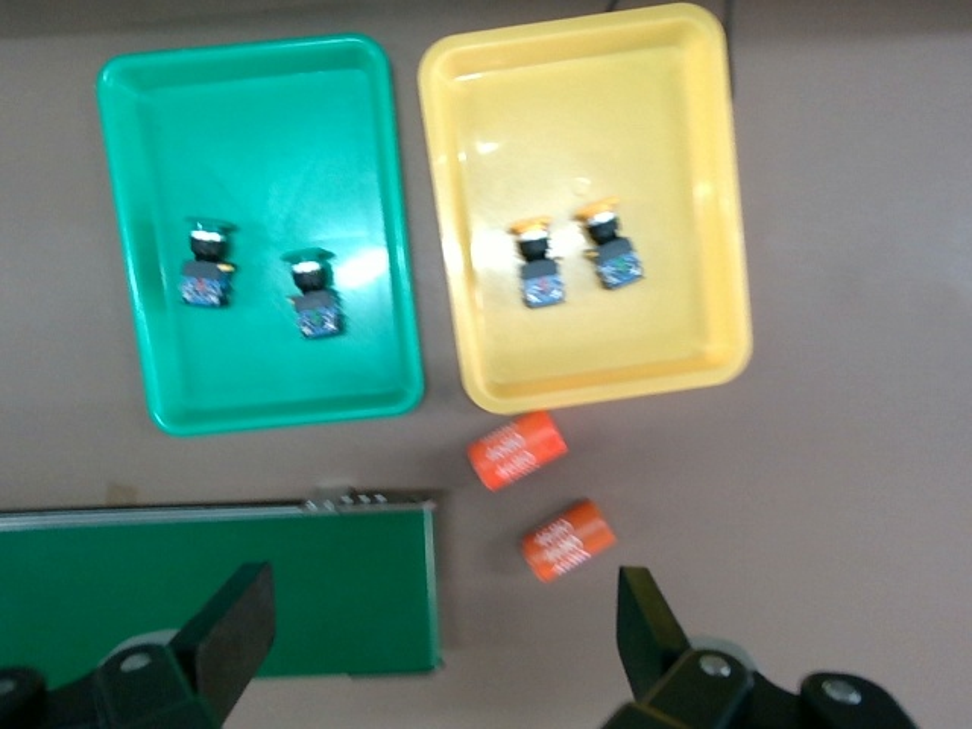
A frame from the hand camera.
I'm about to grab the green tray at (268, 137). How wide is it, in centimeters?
25.3 centimeters

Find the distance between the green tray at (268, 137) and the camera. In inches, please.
21.1 inches

